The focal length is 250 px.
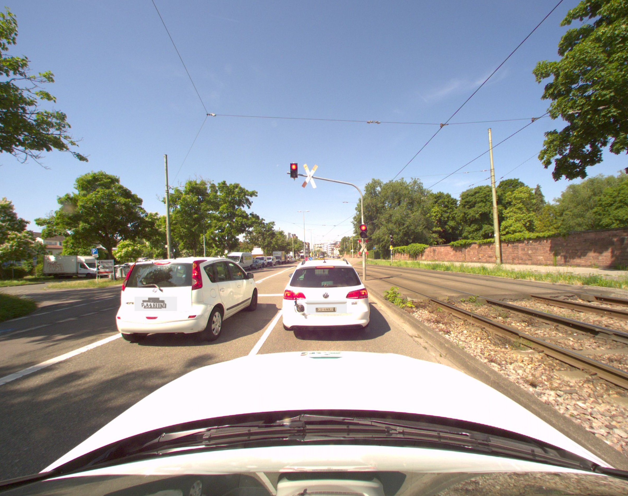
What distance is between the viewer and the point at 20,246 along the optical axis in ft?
94.2

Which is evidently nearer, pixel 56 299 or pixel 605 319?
pixel 605 319

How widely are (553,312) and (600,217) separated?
7001cm

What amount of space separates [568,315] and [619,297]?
8.74 ft

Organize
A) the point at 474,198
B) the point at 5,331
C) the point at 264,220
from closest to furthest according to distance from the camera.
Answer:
the point at 5,331 → the point at 264,220 → the point at 474,198

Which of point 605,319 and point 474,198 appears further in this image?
point 474,198

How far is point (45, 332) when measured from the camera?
19.3ft

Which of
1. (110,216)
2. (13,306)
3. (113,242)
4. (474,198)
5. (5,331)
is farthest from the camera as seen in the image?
(474,198)

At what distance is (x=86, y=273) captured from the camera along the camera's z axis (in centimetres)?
3465

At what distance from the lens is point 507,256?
19.7 m

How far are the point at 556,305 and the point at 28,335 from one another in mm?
12978

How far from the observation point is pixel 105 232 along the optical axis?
78.5 ft

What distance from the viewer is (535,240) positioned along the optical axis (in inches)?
672

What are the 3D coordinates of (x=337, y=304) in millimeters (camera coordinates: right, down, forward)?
(440, 1038, 4645)

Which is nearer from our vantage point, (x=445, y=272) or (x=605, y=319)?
(x=605, y=319)

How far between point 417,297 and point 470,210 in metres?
82.6

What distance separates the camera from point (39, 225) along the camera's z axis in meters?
19.8

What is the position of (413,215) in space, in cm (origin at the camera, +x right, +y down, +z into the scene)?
(2027, -645, 5163)

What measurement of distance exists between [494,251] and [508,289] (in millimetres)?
15269

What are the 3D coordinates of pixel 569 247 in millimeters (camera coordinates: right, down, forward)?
(15000, -24, 14692)

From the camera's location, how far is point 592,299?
712cm

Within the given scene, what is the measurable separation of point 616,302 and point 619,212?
64926 millimetres

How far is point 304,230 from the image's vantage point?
49356 millimetres
